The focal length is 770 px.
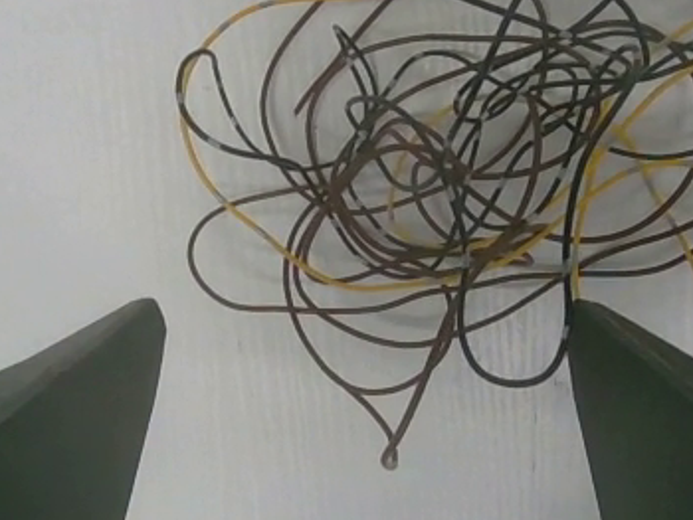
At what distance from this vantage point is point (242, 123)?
0.843 ft

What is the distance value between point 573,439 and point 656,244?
0.068 meters

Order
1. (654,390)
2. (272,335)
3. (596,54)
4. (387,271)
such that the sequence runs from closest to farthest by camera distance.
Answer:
(654,390)
(596,54)
(387,271)
(272,335)

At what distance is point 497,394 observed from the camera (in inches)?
9.78

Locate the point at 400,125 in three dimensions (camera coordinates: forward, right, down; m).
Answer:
(0.239, 0.017, -0.042)

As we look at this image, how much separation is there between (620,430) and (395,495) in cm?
16.2

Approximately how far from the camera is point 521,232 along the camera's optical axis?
234 millimetres

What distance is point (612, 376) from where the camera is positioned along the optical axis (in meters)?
0.123

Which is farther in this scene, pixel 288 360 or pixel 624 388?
pixel 288 360

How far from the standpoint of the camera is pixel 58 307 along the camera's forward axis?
0.983 ft

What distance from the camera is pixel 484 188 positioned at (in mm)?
234

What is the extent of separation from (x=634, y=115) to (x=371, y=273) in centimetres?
9.4

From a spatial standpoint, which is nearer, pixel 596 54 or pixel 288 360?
pixel 596 54

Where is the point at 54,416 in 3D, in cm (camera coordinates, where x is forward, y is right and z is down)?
(10.3, -3.8, 2.1)

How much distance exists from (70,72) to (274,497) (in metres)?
0.170

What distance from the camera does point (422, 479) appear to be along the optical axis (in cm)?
26.4

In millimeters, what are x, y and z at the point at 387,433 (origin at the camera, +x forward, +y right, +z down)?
(265, 14, 59)

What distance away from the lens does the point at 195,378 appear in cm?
28.6

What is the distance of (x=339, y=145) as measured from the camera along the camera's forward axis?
0.809 feet

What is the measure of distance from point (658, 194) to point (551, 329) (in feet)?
0.169

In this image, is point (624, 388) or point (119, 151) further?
point (119, 151)

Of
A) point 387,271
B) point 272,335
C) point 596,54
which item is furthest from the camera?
point 272,335

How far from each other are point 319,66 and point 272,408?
0.121m
